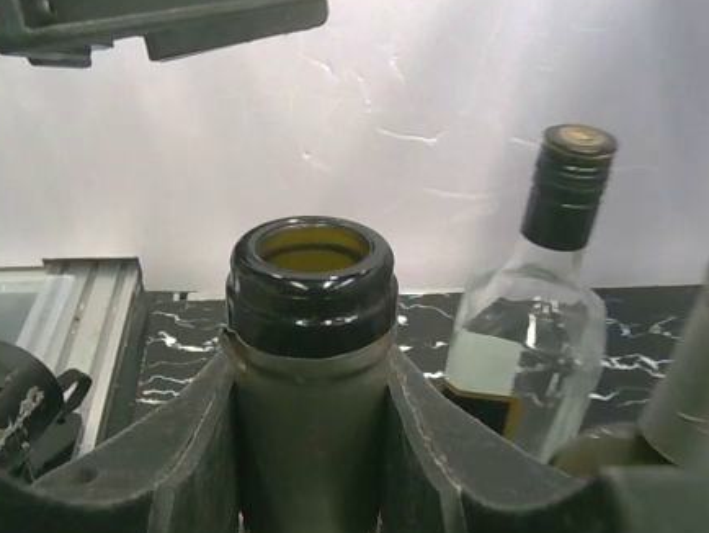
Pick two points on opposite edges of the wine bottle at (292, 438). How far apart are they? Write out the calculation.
Physical size ≈ 2.7 cm
Opposite edges: (239, 438), (381, 438)
Apparent size = 381 − 239 = 142 px
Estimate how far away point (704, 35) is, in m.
0.57
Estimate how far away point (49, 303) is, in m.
0.60
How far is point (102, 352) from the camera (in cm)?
55.3
